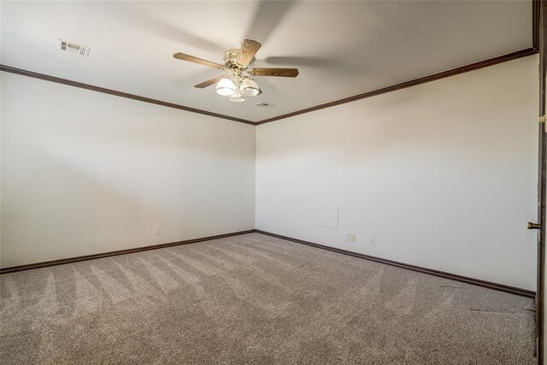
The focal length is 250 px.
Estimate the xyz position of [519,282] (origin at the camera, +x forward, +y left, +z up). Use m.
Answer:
(2.70, -2.64, -1.07)

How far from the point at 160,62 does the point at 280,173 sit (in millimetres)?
3057

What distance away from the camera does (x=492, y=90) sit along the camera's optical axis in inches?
113

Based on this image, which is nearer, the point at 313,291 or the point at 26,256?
the point at 313,291

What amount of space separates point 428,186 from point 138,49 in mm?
3886

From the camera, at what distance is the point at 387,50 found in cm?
269

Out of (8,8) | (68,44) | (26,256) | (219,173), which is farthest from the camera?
(219,173)

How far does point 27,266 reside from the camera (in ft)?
10.8

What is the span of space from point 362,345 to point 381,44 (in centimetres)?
276

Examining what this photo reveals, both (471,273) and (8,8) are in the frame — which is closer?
(8,8)

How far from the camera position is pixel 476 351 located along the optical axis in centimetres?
181

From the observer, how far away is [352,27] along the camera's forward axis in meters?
2.33

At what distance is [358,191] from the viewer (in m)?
4.07

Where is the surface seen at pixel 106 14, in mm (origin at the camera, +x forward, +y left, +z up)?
(2174, 1446, 1457)

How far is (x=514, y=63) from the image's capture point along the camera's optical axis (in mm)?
2740

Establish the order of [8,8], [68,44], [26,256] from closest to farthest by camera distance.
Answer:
[8,8] → [68,44] → [26,256]

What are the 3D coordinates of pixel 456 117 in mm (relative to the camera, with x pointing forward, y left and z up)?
(3129, -2284, 809)

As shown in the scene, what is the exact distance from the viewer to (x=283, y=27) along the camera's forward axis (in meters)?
2.33

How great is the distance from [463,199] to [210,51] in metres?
3.45

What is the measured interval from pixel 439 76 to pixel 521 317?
2.75 m

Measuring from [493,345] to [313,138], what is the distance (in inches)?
144

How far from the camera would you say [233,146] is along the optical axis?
553 centimetres

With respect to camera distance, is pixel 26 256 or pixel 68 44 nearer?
pixel 68 44
